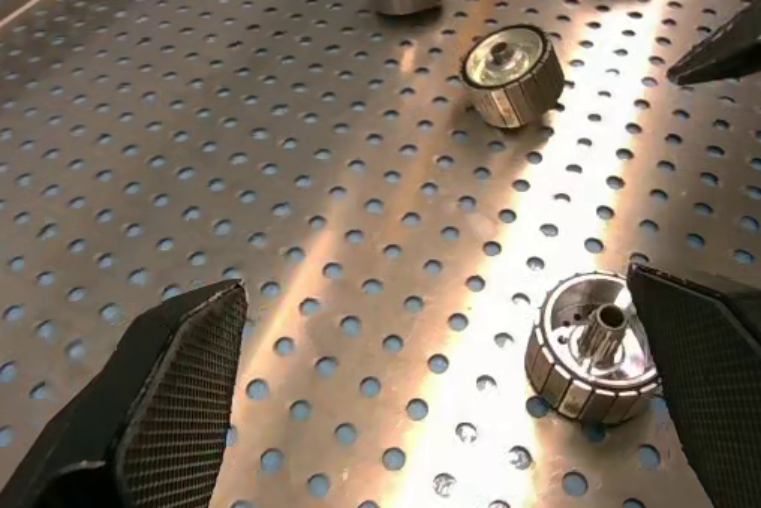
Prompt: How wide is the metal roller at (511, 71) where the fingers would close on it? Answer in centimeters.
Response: 3.3 centimeters

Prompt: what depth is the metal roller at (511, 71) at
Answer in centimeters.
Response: 22.1 centimeters

